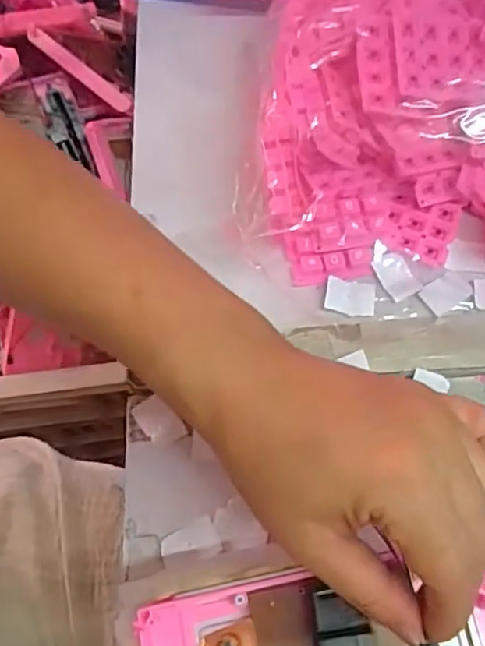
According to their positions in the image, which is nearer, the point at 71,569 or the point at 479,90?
the point at 479,90

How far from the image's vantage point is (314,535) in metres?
0.21

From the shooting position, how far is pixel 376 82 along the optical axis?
0.33m

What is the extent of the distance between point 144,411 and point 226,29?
27.4cm

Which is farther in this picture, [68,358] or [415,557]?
[68,358]

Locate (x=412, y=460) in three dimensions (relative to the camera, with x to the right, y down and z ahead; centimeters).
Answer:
(5.5, 4.5, 19.1)

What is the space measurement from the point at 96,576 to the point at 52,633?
0.04 metres

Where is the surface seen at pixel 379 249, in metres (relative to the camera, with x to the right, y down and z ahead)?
(0.082, -0.042, 0.357)

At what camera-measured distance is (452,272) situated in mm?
353

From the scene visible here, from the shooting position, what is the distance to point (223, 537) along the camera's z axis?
319mm

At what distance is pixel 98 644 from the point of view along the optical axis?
36.1 cm

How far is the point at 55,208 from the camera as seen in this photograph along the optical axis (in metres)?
0.26

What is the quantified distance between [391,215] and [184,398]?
199 millimetres

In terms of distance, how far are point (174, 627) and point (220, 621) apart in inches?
0.83

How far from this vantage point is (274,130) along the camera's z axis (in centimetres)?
33.2

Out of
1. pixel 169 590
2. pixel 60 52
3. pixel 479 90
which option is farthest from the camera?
pixel 60 52

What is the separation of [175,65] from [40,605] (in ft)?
1.20

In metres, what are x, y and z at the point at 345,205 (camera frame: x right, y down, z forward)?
(0.062, -0.068, 0.359)

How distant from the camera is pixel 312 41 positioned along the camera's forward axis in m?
0.36

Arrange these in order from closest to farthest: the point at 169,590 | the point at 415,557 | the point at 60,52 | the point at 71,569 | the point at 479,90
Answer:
the point at 415,557 → the point at 169,590 → the point at 479,90 → the point at 71,569 → the point at 60,52

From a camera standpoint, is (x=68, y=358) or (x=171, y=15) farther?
(x=68, y=358)

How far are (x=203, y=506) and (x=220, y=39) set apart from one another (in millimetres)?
315

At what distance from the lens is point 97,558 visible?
0.38 m
